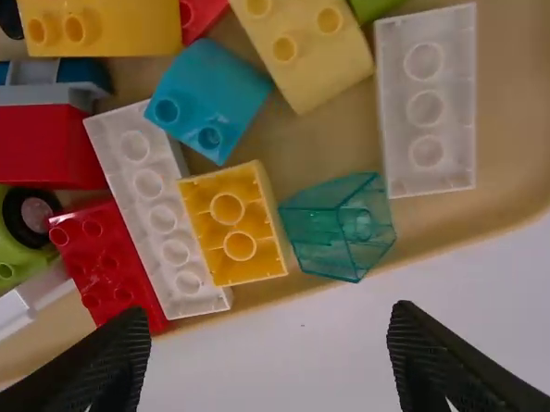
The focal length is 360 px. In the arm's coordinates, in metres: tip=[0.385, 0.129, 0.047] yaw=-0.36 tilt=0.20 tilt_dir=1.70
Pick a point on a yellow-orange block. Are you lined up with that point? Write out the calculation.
Yellow-orange block: pixel (230, 204)
Where the gripper would land: (281, 245)
Error right in the image ≈ -0.019 m
Error up in the image ≈ 0.017 m
Image right, in the arm's axes = (cos(yaw), sin(yaw)) = (cos(-0.36), sin(-0.36)) = (0.936, -0.352)
Image up, in the arm's axes = (-sin(yaw), cos(yaw)) = (0.352, 0.936)
Move = error right × image right + error up × image up = -0.019 × (0.936, -0.352) + 0.017 × (0.352, 0.936) = (-0.012, 0.023) m
Target = tip + move = (0.385, 0.129) + (-0.012, 0.023) = (0.373, 0.152) m
Distance to move = √((-0.012)² + 0.023²) = 0.026 m
Lined up (within 0.02 m)? 0.026 ≥ 0.02, so no
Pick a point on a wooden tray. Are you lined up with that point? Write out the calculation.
Wooden tray: pixel (331, 143)
Where the gripper would land: (281, 245)
Error right in the image ≈ 0.020 m
Error up in the image ≈ 0.038 m
Image right, in the arm's axes = (cos(yaw), sin(yaw)) = (cos(-0.36), sin(-0.36)) = (0.936, -0.352)
Image up, in the arm's axes = (-sin(yaw), cos(yaw)) = (0.352, 0.936)
Move = error right × image right + error up × image up = 0.020 × (0.936, -0.352) + 0.038 × (0.352, 0.936) = (0.032, 0.029) m
Target = tip + move = (0.385, 0.129) + (0.032, 0.029) = (0.417, 0.158) m
Distance to move = √(0.032² + 0.029²) = 0.043 m
Lined up (within 0.02 m)? 0.043 ≥ 0.02, so no
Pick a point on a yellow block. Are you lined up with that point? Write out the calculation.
Yellow block: pixel (80, 11)
Where the gripper would land: (281, 245)
Error right in the image ≈ -0.064 m
Error up in the image ≈ 0.084 m
Image right, in the arm's axes = (cos(yaw), sin(yaw)) = (cos(-0.36), sin(-0.36)) = (0.936, -0.352)
Image up, in the arm's axes = (-sin(yaw), cos(yaw)) = (0.352, 0.936)
Move = error right × image right + error up × image up = -0.064 × (0.936, -0.352) + 0.084 × (0.352, 0.936) = (-0.030, 0.101) m
Target = tip + move = (0.385, 0.129) + (-0.030, 0.101) = (0.355, 0.230) m
Distance to move = √((-0.030)² + 0.101²) = 0.105 m
Lined up (within 0.02 m)? 0.105 ≥ 0.02, so no
